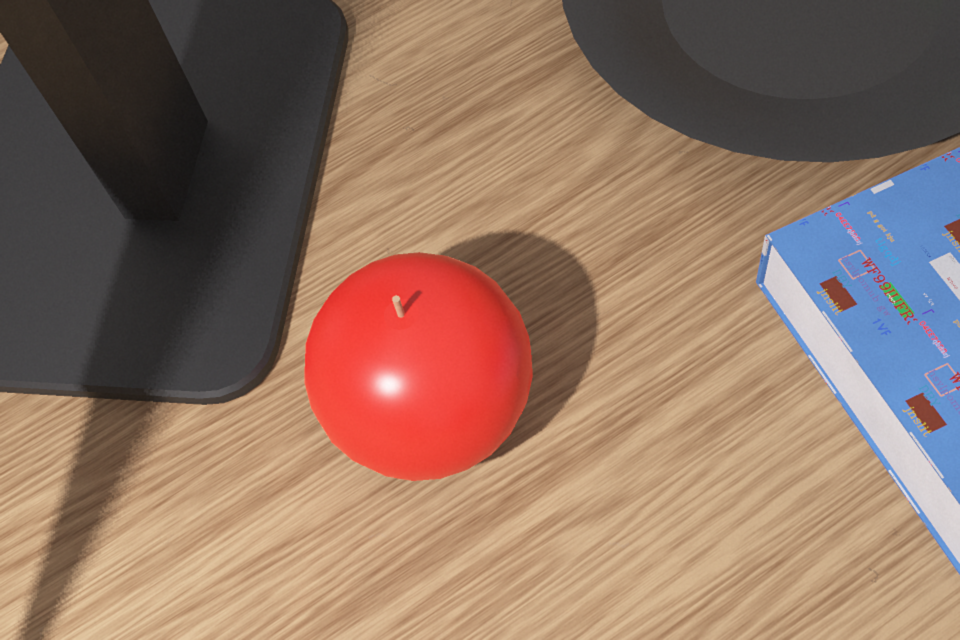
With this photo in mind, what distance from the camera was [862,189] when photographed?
47.4 centimetres

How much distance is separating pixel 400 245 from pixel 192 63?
146 millimetres

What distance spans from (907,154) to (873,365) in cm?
12.8

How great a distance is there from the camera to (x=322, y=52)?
53.2cm

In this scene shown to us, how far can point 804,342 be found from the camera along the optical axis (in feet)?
1.45

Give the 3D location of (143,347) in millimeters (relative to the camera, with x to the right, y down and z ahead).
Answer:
(-137, 11, 462)

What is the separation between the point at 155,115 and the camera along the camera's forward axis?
0.46 meters

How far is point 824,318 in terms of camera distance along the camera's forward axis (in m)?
0.41

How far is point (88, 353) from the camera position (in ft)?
1.52

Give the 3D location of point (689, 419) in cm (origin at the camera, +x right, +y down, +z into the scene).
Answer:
(8.0, 3.8, 43.2)

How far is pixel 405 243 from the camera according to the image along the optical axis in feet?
1.59

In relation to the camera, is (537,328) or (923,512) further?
(537,328)

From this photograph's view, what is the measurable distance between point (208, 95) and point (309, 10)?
6.6cm

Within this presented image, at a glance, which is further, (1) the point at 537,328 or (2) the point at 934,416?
(1) the point at 537,328

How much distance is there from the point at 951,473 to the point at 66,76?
1.113ft

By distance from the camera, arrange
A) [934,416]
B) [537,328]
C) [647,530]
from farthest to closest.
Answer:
1. [537,328]
2. [647,530]
3. [934,416]

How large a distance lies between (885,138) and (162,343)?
0.31 m

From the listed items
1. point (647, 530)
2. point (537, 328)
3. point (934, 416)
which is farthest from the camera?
point (537, 328)

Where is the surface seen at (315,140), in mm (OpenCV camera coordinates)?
(-74, -80, 506)

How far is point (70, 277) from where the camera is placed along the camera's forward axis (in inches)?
19.04

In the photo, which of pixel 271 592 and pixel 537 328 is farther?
pixel 537 328

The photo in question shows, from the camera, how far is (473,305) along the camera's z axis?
0.39 meters

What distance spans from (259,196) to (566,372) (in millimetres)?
157
